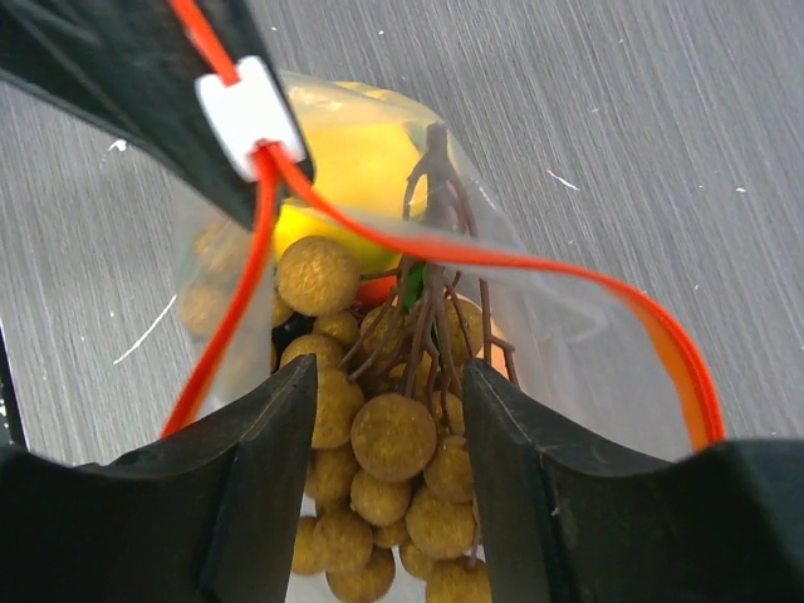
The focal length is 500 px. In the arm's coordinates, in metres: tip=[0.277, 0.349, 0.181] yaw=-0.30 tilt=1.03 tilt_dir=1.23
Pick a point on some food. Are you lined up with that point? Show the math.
Food: pixel (392, 434)
Going straight down, the gripper lands at: (383, 369)
Error right in the image ≈ 0.002 m
Error up in the image ≈ -0.021 m
Image right, in the arm's axes = (cos(yaw), sin(yaw)) = (cos(-0.30), sin(-0.30)) = (0.955, -0.296)
Image up, in the arm's axes = (-sin(yaw), cos(yaw)) = (0.296, 0.955)
Move = error right · image right + error up · image up = 0.002 · (0.955, -0.296) + (-0.021) · (0.296, 0.955) = (-0.004, -0.021) m
Target = tip + move = (0.277, 0.349) + (-0.004, -0.021) = (0.273, 0.328) m
Distance to move = √((-0.004)² + (-0.021)²) = 0.021 m
Lined up (within 0.02 m)? 0.021 ≥ 0.02, so no
